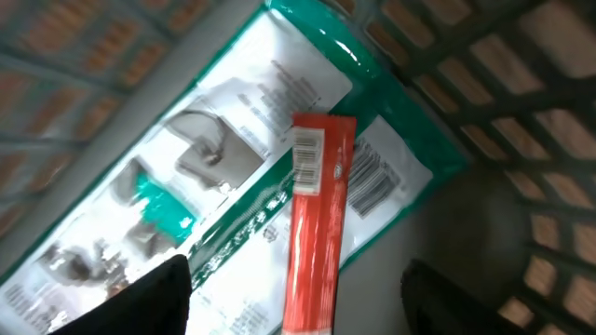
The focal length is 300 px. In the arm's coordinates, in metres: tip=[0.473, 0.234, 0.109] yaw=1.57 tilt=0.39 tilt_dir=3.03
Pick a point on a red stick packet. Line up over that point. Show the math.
Red stick packet: at (317, 223)
Going straight down, the gripper lands at: (293, 223)
Error right in the image ≈ 0.013 m
Error up in the image ≈ 0.000 m
Image right, in the arm's axes = (cos(yaw), sin(yaw)) = (cos(1.57), sin(1.57)) = (0.001, 1.000)
Image up, in the arm's axes = (-sin(yaw), cos(yaw)) = (-1.000, 0.001)
Move = error right * image right + error up * image up = 0.013 * (0.001, 1.000) + 0.000 * (-1.000, 0.001) = (0.000, 0.013) m
Target = tip + move = (0.473, 0.234) + (0.000, 0.013) = (0.473, 0.247) m
Distance to move = sqrt(0.000^2 + 0.013^2) = 0.013 m
Lined up before moving (within 0.02 m)? 0.013 < 0.02, so yes
